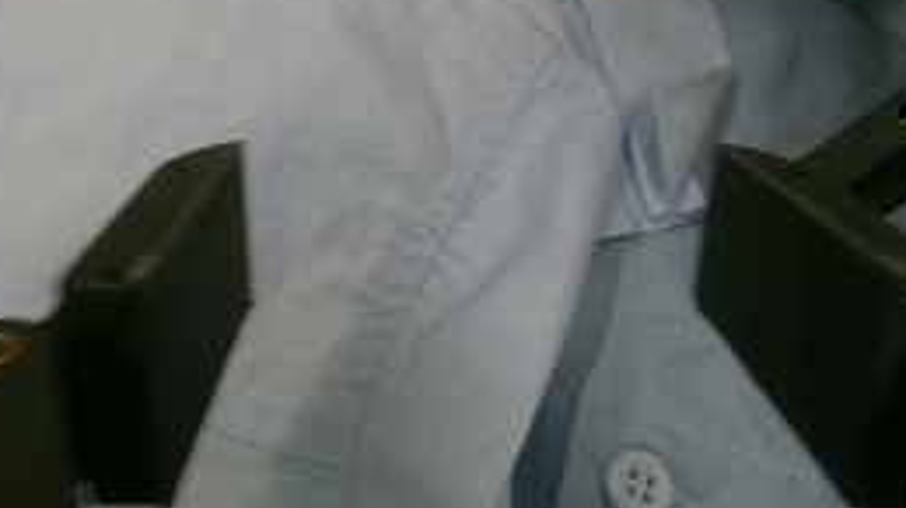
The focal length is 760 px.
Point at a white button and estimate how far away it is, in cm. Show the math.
Pixel: (638, 488)
Edge pixels: (606, 486), (673, 486)
Apparent size = 673 - 606 = 67 px
Actual size ≈ 1.1 cm
Depth = focal length * actual size / apparent size = 760 * 1.1 / 67 = 12.5 cm
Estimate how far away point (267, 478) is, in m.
0.122
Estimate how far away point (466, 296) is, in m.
0.142
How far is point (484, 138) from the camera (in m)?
0.166
